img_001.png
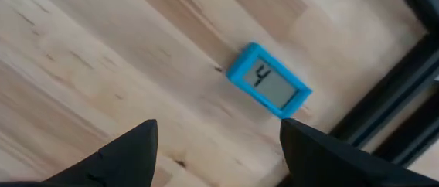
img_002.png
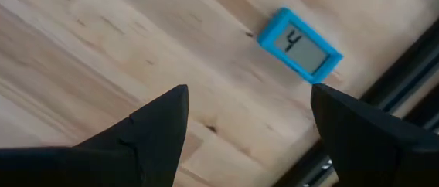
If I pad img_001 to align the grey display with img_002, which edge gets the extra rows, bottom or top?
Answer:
bottom
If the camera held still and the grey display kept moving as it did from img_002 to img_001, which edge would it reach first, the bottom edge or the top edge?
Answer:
the bottom edge
